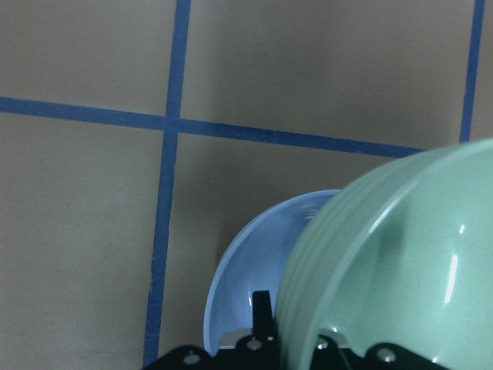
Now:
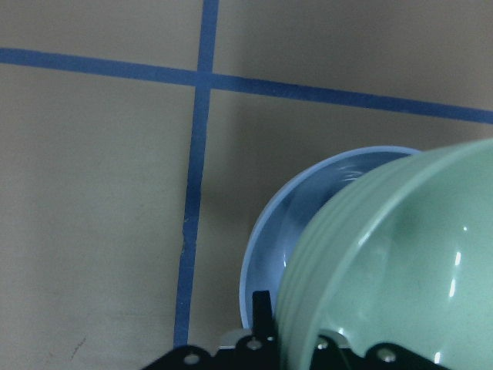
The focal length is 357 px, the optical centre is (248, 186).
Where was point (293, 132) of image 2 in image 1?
[258, 172]
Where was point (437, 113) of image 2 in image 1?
[391, 153]
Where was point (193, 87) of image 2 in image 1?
[162, 131]
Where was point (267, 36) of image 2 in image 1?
[232, 84]
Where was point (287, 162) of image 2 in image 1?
[252, 200]
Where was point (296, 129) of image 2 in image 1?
[260, 169]
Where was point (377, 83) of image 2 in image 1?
[335, 127]
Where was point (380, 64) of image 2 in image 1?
[337, 109]
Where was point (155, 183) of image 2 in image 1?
[124, 222]
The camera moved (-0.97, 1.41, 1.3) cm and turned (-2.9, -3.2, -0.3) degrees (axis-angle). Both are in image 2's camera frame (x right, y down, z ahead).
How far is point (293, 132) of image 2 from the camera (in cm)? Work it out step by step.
In image 1: (258, 172)
Lens distortion: small
Without the rotation = (258, 172) rotated by (2.9, 3.2, 0.3) degrees = (278, 154)
Disparity in y = 154 - 132 = 22 px
Pixels from centre = 154 - 186 = -32 px
Depth = (focal length * move down - pixels from centre * move ahead) / disparity = (357 * 1.41 - (-32) * 1.3) / 22 = (503.37 - (-41.6)) / 22 = 544.97 / 22 = 24.8 cm
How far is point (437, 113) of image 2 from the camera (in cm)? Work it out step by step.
In image 1: (391, 153)
Lens distortion: small
Without the rotation = (391, 153) rotated by (2.9, 3.2, 0.3) degrees = (416, 134)
Disparity in x = 416 - 437 = -21 px
Pixels from centre = 416 - 248 = 168 px
Depth = (focal length * move right - pixels from centre * move ahead) / disparity = (357 * (-0.97) - 168 * 1.3) / (-21) = (-346.29 - 218.4) / (-21) = -564.69 / (-21) = 26.9 cm
